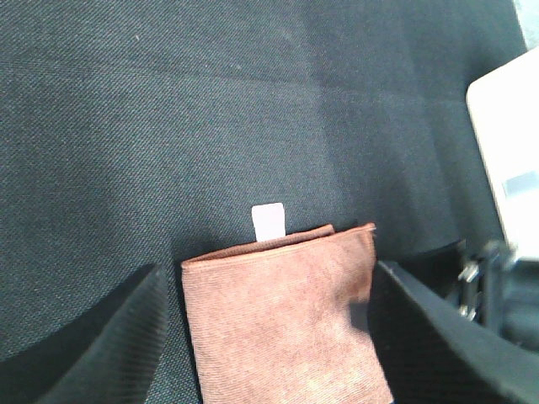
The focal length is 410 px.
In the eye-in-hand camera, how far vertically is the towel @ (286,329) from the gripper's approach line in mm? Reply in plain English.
In the end effector's frame, the towel @ (286,329)'s up/down displacement from the approach line is 132 mm down.

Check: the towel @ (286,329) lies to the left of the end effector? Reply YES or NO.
NO.

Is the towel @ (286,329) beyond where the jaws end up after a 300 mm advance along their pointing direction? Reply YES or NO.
NO.

